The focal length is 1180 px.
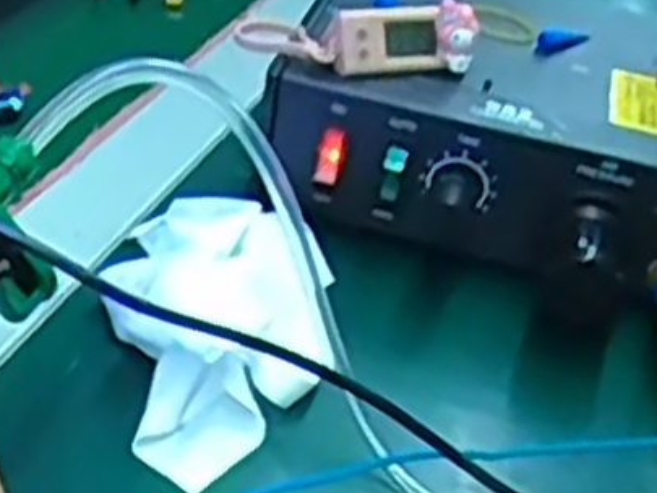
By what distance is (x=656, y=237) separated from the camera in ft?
1.355

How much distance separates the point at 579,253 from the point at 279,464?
12.5cm

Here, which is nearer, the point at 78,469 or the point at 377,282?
the point at 78,469

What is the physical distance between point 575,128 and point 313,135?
9.2 cm

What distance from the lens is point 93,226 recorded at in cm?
43.0

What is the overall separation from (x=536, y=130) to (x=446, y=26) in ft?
0.177

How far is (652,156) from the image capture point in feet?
1.342

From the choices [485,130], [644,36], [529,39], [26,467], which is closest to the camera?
[26,467]

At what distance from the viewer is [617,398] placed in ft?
1.287

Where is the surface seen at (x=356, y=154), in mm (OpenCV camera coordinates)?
(10, -33, 425)

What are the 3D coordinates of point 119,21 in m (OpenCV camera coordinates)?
(-0.118, -0.127, 0.663)

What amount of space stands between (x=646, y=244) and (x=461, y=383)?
0.273 ft

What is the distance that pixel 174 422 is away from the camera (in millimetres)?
347

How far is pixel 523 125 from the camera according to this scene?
0.412m

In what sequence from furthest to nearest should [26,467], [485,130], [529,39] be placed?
[529,39] > [485,130] > [26,467]

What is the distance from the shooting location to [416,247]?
435mm

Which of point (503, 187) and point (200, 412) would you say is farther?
point (503, 187)

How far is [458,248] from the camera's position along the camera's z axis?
16.99 inches

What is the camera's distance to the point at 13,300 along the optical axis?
26.5 cm

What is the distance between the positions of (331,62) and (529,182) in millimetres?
82

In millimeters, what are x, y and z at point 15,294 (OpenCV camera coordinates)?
(-70, 11, 264)

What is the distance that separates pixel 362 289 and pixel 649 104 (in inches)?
4.98

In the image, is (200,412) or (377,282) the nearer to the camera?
(200,412)
